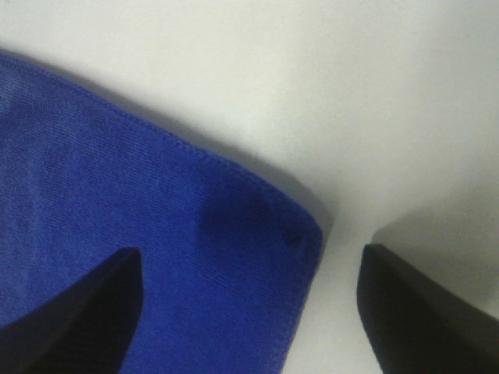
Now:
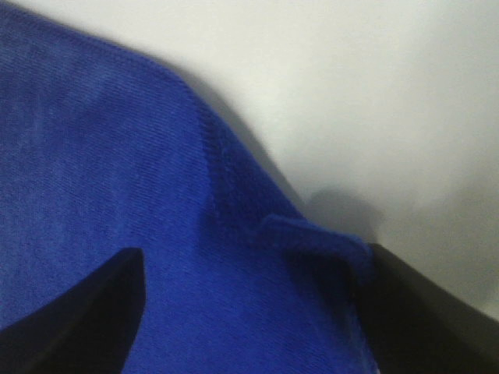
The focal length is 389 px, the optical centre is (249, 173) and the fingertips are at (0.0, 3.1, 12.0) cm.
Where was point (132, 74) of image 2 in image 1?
[33, 83]
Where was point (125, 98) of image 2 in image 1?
[32, 105]
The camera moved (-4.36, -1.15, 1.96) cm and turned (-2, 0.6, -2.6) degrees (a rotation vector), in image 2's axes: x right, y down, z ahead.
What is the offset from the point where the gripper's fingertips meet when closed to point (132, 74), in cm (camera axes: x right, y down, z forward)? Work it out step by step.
Match in image 1: (33, 83)
Lens distortion: small
Without the rotation = (33, 83) rotated by (2, -0.6, 2.6) degrees = (30, 58)
Parallax in x = 30 − 132 = -102 px
Pixels from centre = 30 − 249 = -219 px
Depth = (focal length × move right − pixels from centre × move ahead) / parallax = (389 × (-4.36) − (-219) × 1.96) / (-102) = (-1696.04 − (-429.24)) / (-102) = -1266.8 / (-102) = 12.4 cm
Right of the camera = (x − centre x) × depth / focal length = (132 − 249) × 12.4 / 389 = -3.7 cm
Down from the camera = (y − centre y) × depth / focal length = (74 − 173) × 12.4 / 389 = -3.2 cm
From the fingertips = (right, down, depth) − fingertips = (-3.7, -3.2, 12.4) − (0.0, 3.1, 12.0) = (-3.7, -6.3, 0.4) cm
Between the fingers? no
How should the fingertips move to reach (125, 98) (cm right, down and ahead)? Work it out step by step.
Match in image 1: (32, 105)
Lens distortion: small
Without the rotation = (32, 105) rotated by (2, -0.6, 2.6) degrees = (29, 80)
Parallax in x = 29 − 125 = -96 px
Pixels from centre = 29 − 249 = -220 px
Depth = (focal length × move right − pixels from centre × move ahead) / parallax = (389 × (-4.36) − (-220) × 1.96) / (-96) = (-1696.04 − (-431.2)) / (-96) = -1264.84 / (-96) = 13.2 cm
Right of the camera = (x − centre x) × depth / focal length = (125 − 249) × 13.2 / 389 = -4.2 cm
Down from the camera = (y − centre y) × depth / focal length = (98 − 173) × 13.2 / 389 = -2.5 cm
From the fingertips = (right, down, depth) − fingertips = (-4.2, -2.5, 13.2) − (0.0, 3.1, 12.0) = (-4.2, -5.6, 1.2) cm
Between the fingers? no
